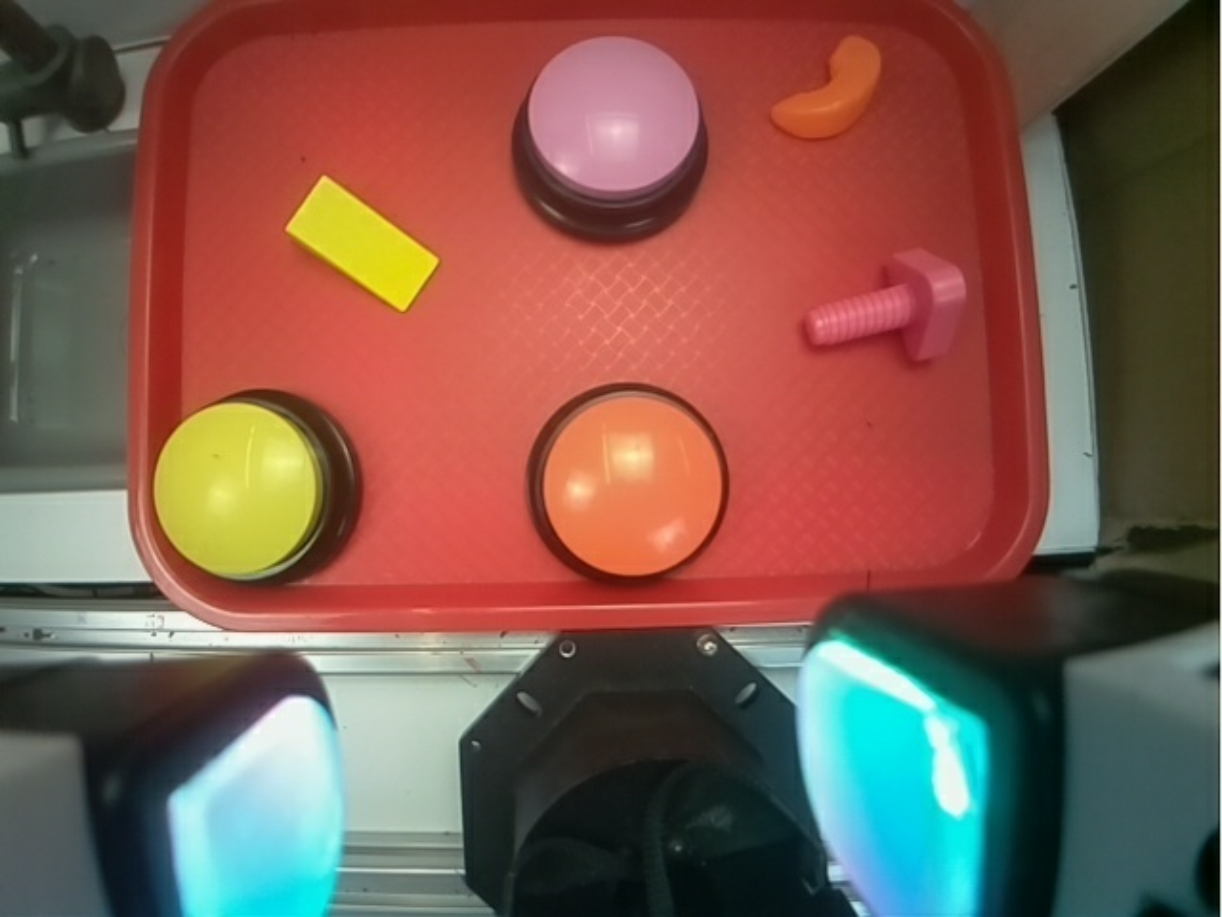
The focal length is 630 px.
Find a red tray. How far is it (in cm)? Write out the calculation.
Location: (884, 469)
Edge pixels: (132, 315), (1035, 315)
Size in pixels = 1035 - 132 = 903 px
Actual size ≈ 41.1 cm
Depth = focal length × actual size / size in pixels = 630 × 41.1 / 903 = 28.7 cm
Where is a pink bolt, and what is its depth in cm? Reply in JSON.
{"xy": [927, 297], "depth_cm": 25.2}
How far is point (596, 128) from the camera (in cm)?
25.5
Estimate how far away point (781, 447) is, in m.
0.286
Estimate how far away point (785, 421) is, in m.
0.287
